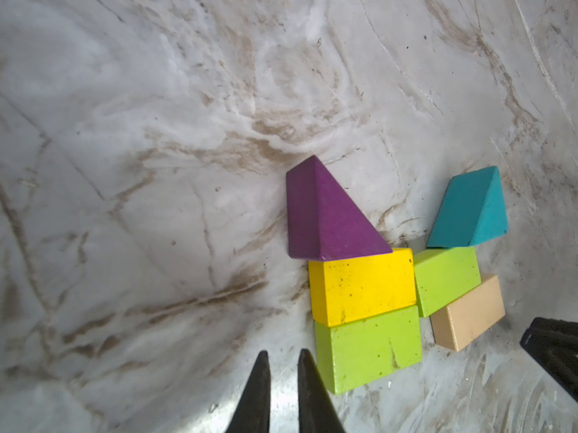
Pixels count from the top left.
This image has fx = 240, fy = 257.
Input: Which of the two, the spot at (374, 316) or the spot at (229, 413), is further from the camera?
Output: spot at (374, 316)
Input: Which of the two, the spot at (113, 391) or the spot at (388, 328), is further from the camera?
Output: spot at (388, 328)
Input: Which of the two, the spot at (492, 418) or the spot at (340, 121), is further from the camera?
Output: spot at (492, 418)
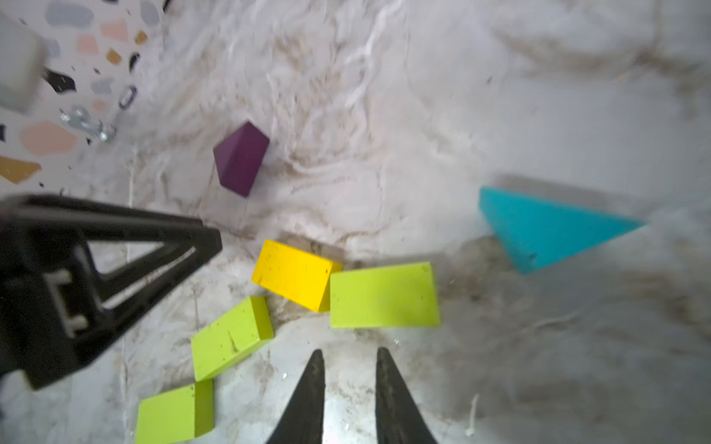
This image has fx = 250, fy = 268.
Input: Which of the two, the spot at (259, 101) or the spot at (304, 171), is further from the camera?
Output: spot at (259, 101)
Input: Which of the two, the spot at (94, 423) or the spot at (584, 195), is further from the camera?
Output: spot at (94, 423)
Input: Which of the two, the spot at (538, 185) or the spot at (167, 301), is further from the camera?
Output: spot at (167, 301)
